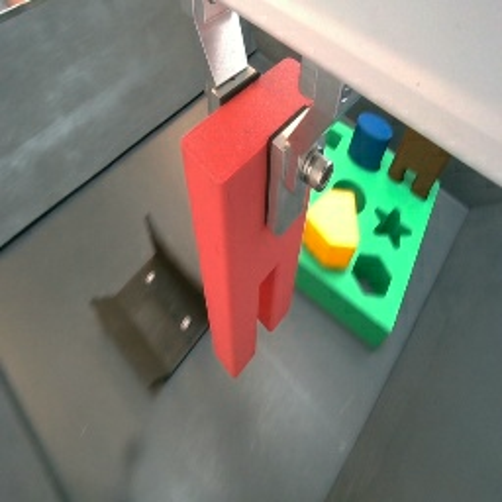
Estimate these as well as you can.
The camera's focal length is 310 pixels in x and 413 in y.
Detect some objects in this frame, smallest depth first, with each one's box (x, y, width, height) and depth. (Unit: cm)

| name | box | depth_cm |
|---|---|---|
| yellow block | [302, 190, 57, 79] | 36.9 |
| green shape sorter board | [296, 122, 143, 225] | 39.3 |
| black metal bracket | [92, 218, 116, 172] | 41.6 |
| brown block | [388, 127, 63, 71] | 43.3 |
| blue cylinder | [349, 112, 43, 59] | 44.8 |

